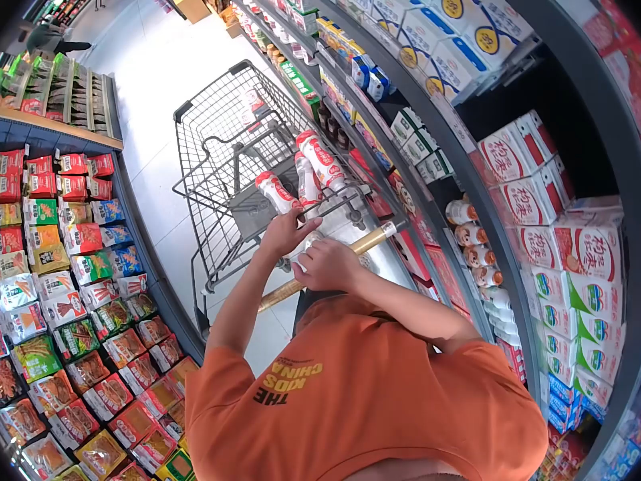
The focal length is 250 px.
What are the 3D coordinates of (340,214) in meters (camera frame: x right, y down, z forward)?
(0.115, -0.146, 1.391)

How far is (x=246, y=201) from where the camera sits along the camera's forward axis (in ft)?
2.432

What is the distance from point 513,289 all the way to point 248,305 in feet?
1.574

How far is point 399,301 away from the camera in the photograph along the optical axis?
0.408 metres

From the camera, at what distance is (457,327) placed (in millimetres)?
362

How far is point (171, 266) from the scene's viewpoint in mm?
1555

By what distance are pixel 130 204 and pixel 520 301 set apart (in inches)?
85.16

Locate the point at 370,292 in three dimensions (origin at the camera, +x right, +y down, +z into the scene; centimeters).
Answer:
(8.7, 9.0, 41.8)

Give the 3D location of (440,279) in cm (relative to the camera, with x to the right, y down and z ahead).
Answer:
(45.8, 14.7, 86.1)

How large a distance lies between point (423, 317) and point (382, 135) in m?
0.459

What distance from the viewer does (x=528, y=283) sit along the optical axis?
29.8cm

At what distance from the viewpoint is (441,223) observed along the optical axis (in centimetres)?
57.5

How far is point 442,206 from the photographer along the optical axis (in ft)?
1.857

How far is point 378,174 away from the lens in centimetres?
87.5

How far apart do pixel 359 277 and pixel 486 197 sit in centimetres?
25.1

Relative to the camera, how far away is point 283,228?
1.694 ft
